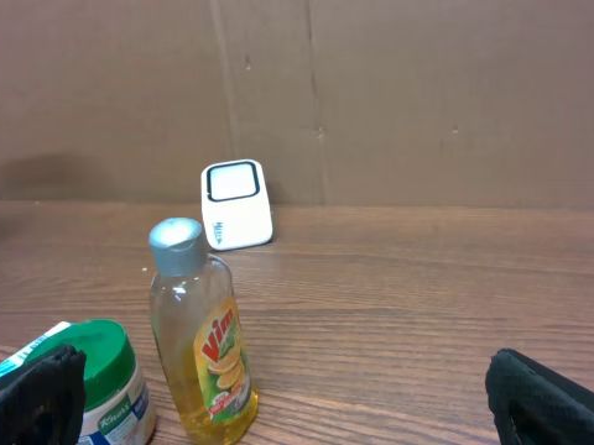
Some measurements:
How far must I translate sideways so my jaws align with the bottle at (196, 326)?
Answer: Left: 60 mm
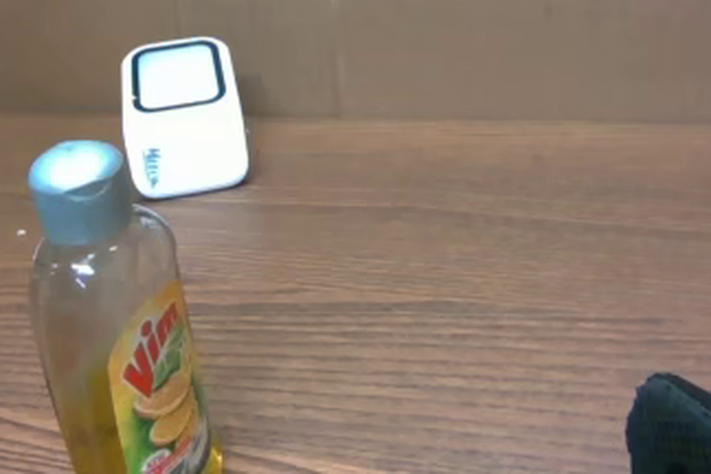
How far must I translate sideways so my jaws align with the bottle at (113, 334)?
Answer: Left: 60 mm
